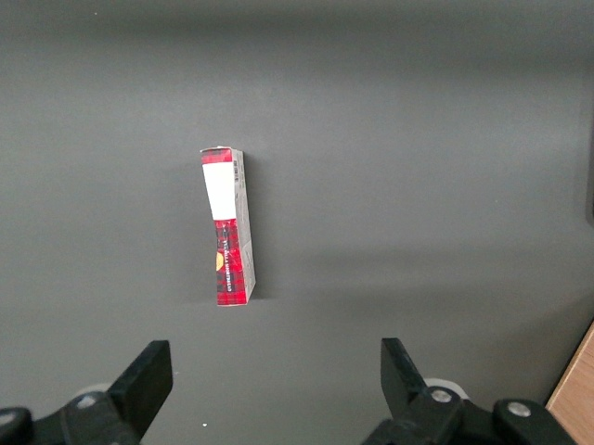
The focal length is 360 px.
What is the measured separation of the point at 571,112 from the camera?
0.507 meters

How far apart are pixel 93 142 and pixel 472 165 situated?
21.55 inches

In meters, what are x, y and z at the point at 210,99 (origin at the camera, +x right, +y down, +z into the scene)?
(-0.125, -0.179, 0.503)

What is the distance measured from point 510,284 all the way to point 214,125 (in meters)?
0.504

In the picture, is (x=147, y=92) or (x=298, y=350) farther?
(x=298, y=350)

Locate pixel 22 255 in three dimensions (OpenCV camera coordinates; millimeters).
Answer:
(-420, 43, 543)

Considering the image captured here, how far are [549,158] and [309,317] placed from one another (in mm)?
425

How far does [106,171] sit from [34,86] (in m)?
0.147

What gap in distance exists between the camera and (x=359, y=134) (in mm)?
511

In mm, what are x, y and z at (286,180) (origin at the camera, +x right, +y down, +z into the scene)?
(-19, -68, 523)

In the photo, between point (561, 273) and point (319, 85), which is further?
point (561, 273)

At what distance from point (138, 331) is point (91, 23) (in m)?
0.453

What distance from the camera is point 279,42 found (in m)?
0.489

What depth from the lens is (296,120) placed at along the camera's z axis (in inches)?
20.02

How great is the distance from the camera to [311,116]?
0.507 m

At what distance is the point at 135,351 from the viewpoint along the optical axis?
61.0 centimetres

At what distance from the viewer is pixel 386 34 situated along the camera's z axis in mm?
486

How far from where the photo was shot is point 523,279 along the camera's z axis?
552 mm

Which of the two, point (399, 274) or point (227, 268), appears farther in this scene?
point (399, 274)

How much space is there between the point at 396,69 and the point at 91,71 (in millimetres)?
423

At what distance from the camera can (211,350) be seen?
1.886 feet
